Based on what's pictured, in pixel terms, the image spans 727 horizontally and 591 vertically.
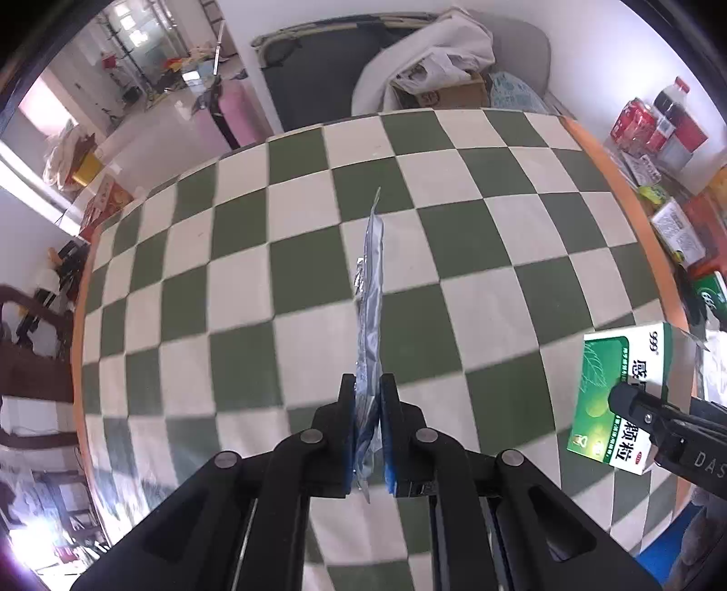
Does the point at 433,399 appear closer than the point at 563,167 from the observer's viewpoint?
Yes

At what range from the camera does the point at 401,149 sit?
13.61 inches

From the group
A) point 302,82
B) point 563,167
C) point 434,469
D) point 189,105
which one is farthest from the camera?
point 189,105

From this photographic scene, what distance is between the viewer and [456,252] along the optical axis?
0.964ft

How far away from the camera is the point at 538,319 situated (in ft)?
0.87

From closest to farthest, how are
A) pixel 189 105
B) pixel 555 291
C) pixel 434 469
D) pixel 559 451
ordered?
pixel 434 469
pixel 559 451
pixel 555 291
pixel 189 105

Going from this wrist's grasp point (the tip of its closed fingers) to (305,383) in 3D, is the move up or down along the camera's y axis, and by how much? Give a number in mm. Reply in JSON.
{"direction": "down", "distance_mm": 41}

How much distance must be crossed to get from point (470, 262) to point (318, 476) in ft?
0.91

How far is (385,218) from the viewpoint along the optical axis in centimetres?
31.0

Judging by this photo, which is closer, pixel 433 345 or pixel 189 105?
pixel 433 345

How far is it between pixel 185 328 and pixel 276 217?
18.4cm

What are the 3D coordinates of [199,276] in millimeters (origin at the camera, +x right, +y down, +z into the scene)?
(-218, -41, 318)

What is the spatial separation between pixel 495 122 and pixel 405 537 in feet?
1.95

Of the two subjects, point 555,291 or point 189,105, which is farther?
point 189,105

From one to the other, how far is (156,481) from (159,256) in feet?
1.09

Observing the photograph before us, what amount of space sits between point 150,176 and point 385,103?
1844mm

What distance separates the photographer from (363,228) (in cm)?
31.2

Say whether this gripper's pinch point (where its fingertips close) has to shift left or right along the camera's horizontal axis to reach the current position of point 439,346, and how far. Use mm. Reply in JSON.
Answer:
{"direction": "right", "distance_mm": 73}

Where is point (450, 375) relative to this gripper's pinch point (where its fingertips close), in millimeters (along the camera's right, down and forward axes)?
(83, 31, 127)

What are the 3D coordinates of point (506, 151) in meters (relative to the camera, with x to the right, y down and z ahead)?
(0.215, -0.238, 0.335)

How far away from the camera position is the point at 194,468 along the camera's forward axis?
24.9 centimetres

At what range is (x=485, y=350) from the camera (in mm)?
261

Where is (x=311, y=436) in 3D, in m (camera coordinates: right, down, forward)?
(-0.015, 0.037, 0.073)

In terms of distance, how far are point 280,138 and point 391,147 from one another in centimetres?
18.4

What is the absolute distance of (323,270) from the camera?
302 mm

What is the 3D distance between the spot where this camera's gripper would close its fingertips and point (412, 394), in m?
0.14

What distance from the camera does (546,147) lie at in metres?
0.34
